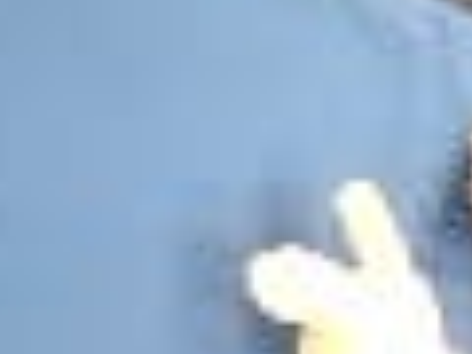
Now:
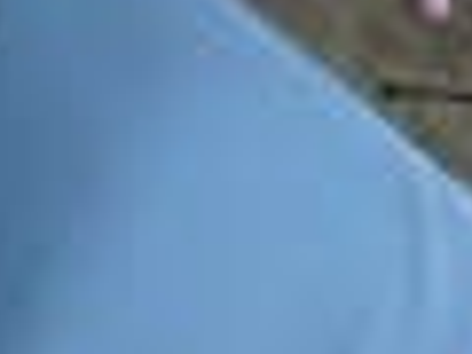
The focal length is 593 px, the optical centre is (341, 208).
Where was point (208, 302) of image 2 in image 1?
[65, 136]
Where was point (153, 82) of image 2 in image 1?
out of view
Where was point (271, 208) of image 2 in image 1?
[115, 19]
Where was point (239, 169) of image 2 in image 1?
out of view
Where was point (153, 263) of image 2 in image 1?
out of view
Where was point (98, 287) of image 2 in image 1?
out of view
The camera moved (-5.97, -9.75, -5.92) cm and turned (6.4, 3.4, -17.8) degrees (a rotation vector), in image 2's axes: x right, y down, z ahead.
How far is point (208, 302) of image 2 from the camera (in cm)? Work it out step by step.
Match in image 1: (65, 136)
Lens distortion: too large to triangulate
Depth ≈ 31.8 cm
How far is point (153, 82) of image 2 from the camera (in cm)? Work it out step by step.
Match in image 1: out of view, so can't triangulate
Depth ≈ 30.5 cm
